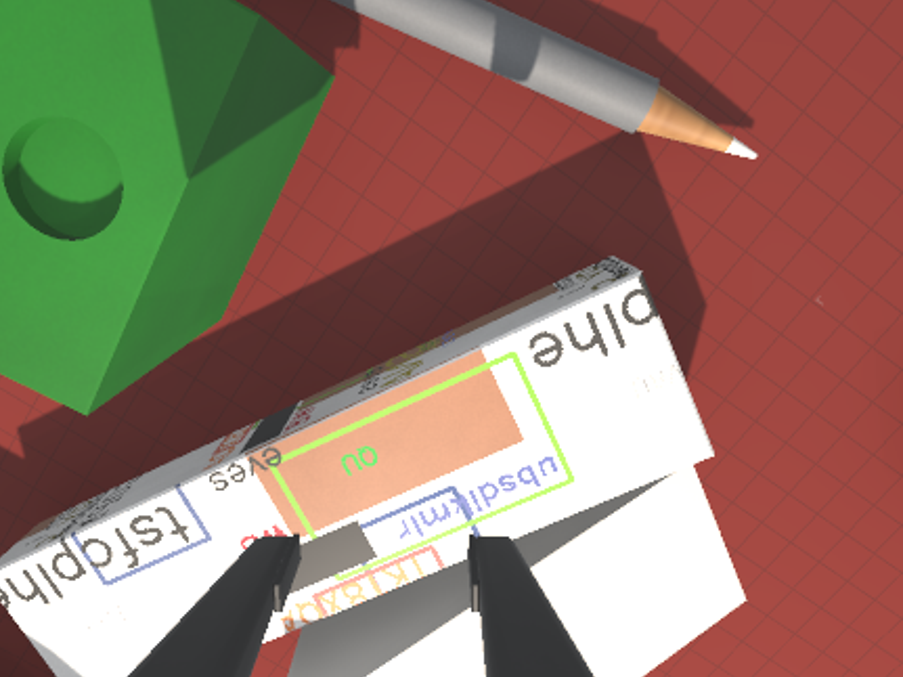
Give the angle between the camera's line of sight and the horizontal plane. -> 76°
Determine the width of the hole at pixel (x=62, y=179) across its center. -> 18 mm
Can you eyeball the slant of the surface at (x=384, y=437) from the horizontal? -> 0°
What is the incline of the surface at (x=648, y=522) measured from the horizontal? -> 21°
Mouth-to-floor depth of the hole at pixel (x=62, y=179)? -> 4 mm
